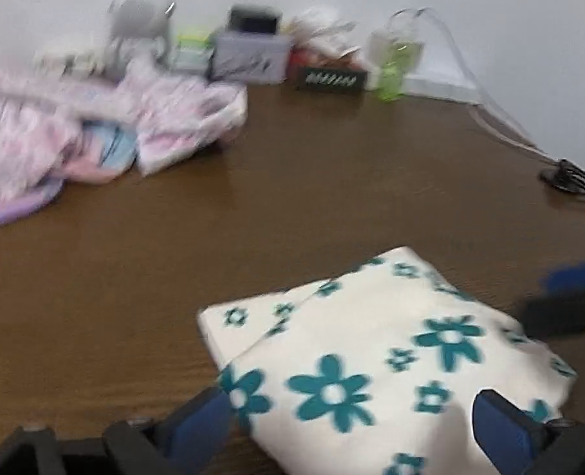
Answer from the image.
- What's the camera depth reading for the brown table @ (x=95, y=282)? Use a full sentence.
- The estimated depth of the brown table @ (x=95, y=282) from the camera is 28.3 cm.
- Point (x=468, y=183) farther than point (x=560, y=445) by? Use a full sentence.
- The range offset of point (x=468, y=183) beyond point (x=560, y=445) is 41.3 cm.
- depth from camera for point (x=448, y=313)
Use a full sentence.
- Measured from the camera, point (x=448, y=313) is 18.6 cm away.
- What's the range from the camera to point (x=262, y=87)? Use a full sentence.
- Looking through the camera, point (x=262, y=87) is about 63.0 cm away.
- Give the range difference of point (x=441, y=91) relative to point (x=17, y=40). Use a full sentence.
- The distance from the camera to point (x=441, y=91) minus the distance to point (x=17, y=40) comes out to 16.8 cm.
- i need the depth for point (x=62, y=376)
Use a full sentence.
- From the viewpoint of this photo, point (x=62, y=376) is 22.3 cm away.
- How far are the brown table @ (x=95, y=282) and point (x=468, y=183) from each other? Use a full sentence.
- The Euclidean distance from the brown table @ (x=95, y=282) to point (x=468, y=183) measures 38.7 cm.
